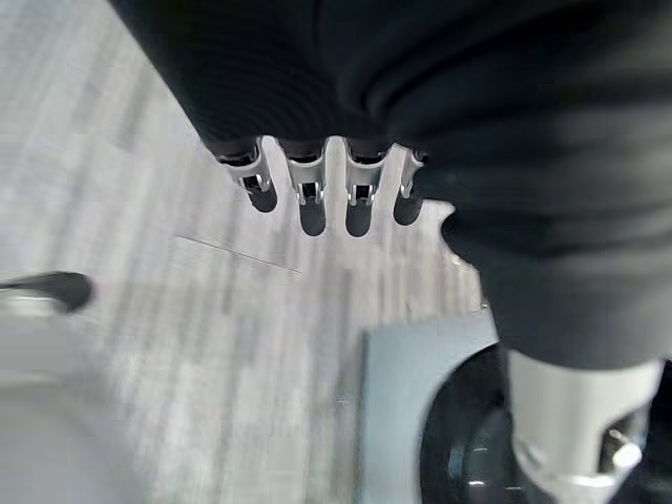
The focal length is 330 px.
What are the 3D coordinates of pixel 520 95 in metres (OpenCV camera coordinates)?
(0.025, -0.025, 0.047)

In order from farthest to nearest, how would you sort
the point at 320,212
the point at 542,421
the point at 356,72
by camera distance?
the point at 320,212
the point at 542,421
the point at 356,72

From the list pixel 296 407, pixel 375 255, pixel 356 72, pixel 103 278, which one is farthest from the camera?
pixel 375 255

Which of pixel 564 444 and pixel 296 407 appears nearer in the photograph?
pixel 564 444

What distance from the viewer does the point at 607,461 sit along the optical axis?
0.310 feet

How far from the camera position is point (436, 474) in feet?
1.755

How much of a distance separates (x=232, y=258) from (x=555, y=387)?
62.7cm

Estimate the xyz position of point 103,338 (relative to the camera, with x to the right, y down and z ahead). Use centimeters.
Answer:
(-35.8, 10.0, 48.7)

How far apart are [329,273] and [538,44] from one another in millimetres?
727

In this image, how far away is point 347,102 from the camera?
0.070 meters

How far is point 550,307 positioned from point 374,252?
2.592ft

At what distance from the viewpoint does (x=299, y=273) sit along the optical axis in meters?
0.722

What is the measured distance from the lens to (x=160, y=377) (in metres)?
0.526

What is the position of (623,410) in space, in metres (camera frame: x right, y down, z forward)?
(0.061, 0.030, 0.071)

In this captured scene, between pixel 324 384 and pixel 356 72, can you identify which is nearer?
pixel 356 72

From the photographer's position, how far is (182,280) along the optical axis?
0.579 meters

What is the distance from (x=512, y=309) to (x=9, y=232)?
0.629m

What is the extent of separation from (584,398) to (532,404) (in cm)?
1.5

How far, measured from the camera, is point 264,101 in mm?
77

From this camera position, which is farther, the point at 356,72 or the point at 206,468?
the point at 206,468

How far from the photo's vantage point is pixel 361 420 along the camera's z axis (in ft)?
2.446

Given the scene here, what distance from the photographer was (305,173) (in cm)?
15.6
